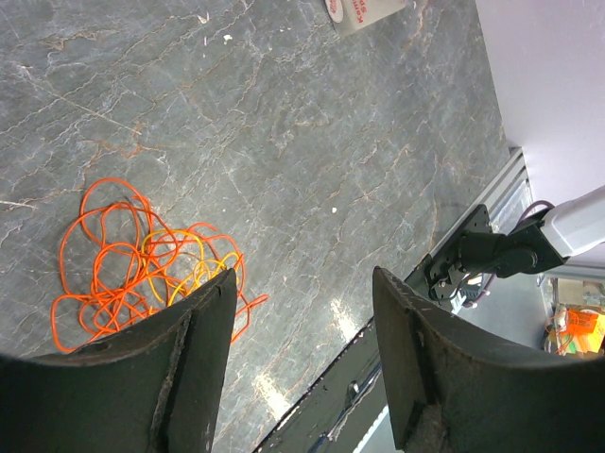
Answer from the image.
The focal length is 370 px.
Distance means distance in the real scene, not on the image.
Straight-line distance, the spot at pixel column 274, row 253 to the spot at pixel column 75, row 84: 0.214 meters.
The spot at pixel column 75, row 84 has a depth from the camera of 0.258 meters.
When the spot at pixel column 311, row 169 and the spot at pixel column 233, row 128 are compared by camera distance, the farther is the spot at pixel column 311, row 169.
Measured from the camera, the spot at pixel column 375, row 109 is 0.462 meters away.
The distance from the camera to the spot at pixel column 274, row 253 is 0.370 meters.
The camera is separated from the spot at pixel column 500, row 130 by 0.690 meters.
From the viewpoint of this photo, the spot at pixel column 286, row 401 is 0.385 meters away.
